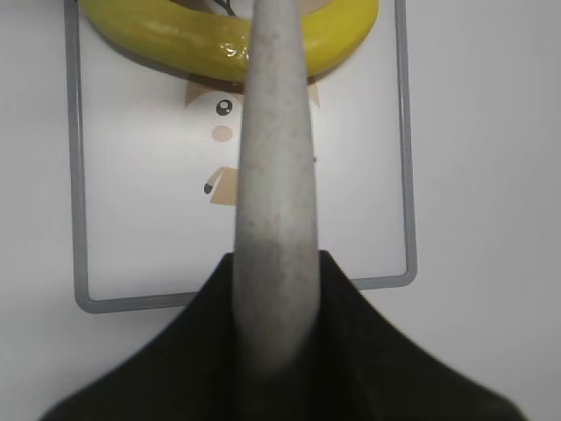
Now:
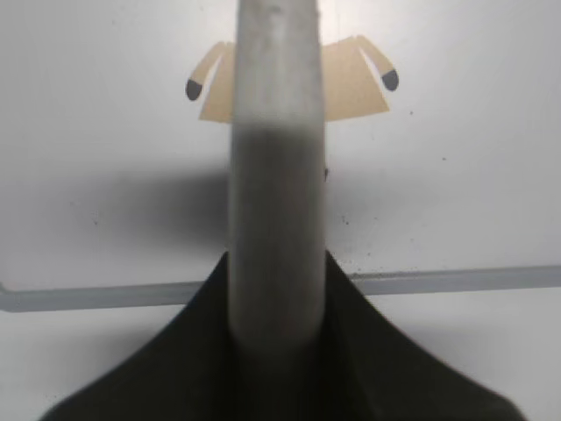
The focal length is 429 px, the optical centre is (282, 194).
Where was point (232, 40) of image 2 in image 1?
[228, 165]
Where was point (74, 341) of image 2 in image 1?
[125, 336]
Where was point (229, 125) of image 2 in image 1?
[225, 206]
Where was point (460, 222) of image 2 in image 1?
[341, 253]
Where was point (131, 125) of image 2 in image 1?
[174, 206]
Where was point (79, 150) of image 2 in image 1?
[144, 219]
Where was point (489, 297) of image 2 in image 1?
hidden
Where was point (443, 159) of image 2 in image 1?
[331, 222]
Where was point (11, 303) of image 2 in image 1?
[93, 310]
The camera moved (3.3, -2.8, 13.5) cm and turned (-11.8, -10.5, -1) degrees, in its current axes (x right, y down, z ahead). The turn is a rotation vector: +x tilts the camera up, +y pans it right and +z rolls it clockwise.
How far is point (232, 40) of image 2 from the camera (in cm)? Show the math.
In image 1: (228, 165)
Lens distortion: small
Corrected for the turn = (228, 165) rotated by (11.8, 10.5, 1) degrees = (308, 74)
Shift in x = 308 - 232 = 76 px
Pixels from centre = 308 - 282 = 26 px
Depth = (focal length · move right - pixels from centre · move ahead) / shift = (429 · 3.3 - 26 · 13.5) / 76 = (1415.7 - 351) / 76 = 1064.7 / 76 = 14.0 cm
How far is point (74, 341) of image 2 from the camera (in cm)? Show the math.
In image 1: (125, 336)
Lens distortion: small
Corrected for the turn = (125, 336) rotated by (11.8, 10.5, 1) degrees = (213, 237)
Shift in x = 213 - 74 = 139 px
Pixels from centre = 213 - 282 = -69 px
Depth = (focal length · move right - pixels from centre · move ahead) / shift = (429 · 3.3 - (-69) · 13.5) / 139 = (1415.7 - (-931.5)) / 139 = 2347.2 / 139 = 16.9 cm
